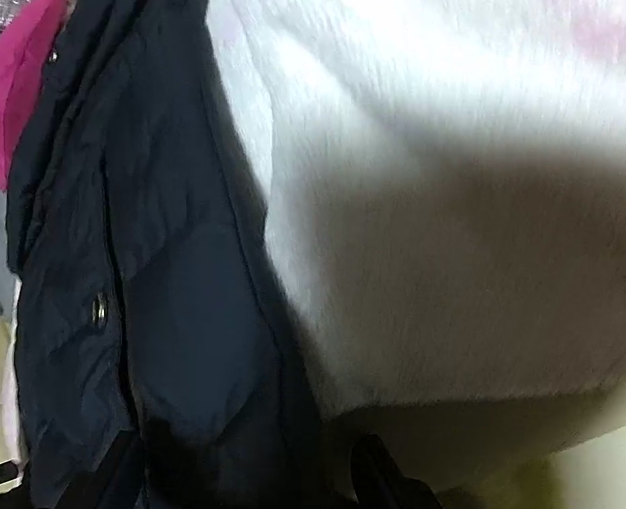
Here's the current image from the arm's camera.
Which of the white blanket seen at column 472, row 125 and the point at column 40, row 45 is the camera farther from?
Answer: The point at column 40, row 45.
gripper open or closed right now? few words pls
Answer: It's open
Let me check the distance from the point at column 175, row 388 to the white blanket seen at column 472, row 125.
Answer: 102 millimeters.
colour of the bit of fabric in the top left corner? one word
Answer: Pink
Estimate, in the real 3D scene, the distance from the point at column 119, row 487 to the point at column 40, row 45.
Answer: 739 millimeters.
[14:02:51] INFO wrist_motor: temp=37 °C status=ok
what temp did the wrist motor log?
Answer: The wrist motor logged 37 °C.
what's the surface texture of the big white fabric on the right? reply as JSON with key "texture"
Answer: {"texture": "fuzzy"}
